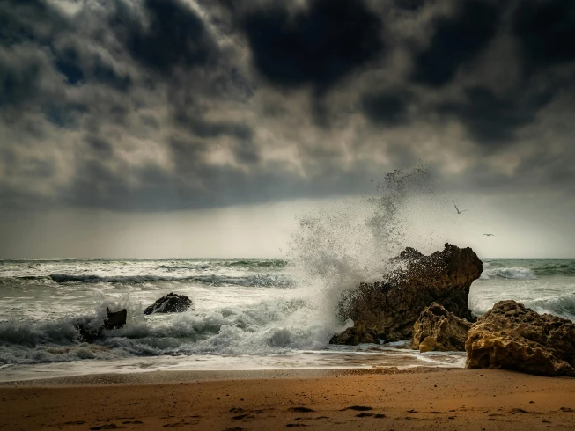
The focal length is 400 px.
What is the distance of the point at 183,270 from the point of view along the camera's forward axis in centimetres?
3705

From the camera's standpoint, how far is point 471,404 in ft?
13.1

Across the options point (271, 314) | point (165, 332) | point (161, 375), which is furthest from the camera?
point (271, 314)

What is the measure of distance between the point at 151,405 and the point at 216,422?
1287 millimetres

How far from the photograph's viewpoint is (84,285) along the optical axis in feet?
79.6

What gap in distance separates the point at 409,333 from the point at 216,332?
4.85 metres

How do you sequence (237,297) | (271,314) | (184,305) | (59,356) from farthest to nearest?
1. (237,297)
2. (184,305)
3. (271,314)
4. (59,356)

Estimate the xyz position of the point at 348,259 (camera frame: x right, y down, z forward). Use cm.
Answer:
(165, 119, 1072)

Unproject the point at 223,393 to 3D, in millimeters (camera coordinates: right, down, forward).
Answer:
(-800, 2242, 5034)

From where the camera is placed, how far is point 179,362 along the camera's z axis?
7774mm

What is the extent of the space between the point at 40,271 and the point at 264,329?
30.6m

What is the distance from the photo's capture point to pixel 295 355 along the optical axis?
8.30m

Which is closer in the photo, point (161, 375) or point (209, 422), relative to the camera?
point (209, 422)

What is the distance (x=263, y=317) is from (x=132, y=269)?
97.3 ft

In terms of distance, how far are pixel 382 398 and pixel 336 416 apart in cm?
89

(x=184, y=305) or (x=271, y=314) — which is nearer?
(x=271, y=314)

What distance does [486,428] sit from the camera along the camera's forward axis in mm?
3202

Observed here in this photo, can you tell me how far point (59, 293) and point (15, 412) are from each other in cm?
1667

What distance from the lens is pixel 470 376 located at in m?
5.36

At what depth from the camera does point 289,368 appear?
277 inches

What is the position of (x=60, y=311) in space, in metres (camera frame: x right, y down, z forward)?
(-7.36, 3.15, 13.30)

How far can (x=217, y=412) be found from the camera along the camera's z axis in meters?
4.10
